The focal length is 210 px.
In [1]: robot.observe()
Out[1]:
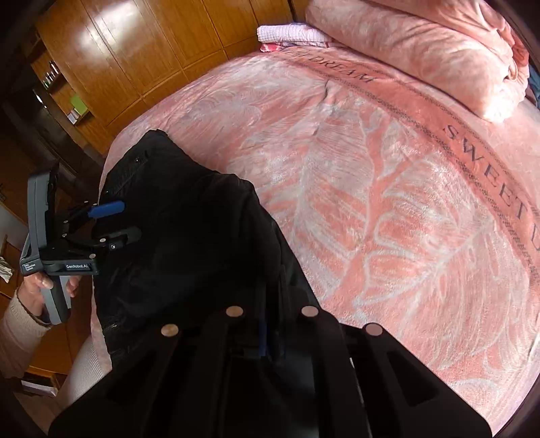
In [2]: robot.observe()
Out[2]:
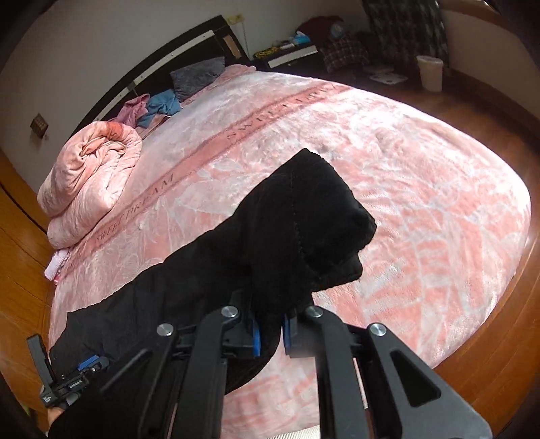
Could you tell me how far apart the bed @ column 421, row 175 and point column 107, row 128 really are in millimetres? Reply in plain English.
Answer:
Roughly 1138 mm in a straight line.
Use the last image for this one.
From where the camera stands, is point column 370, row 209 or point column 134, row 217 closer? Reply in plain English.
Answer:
Point column 370, row 209 sits closer.
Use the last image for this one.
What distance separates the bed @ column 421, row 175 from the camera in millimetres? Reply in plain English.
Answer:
214 mm or so.
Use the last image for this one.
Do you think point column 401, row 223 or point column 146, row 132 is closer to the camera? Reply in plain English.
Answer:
It looks like point column 401, row 223 is nearer.
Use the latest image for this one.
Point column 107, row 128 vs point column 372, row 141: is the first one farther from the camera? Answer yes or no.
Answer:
Yes.
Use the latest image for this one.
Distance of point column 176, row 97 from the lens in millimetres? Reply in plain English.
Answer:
1199 mm.
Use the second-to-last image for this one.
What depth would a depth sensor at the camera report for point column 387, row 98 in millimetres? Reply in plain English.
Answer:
Roughly 264 mm.
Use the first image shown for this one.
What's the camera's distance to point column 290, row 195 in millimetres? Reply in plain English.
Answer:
I'd say 219 mm.
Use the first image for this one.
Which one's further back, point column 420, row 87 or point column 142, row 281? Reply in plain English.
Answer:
Point column 420, row 87 is deeper.
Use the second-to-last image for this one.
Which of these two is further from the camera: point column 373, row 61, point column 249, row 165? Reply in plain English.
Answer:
Point column 373, row 61 is deeper.
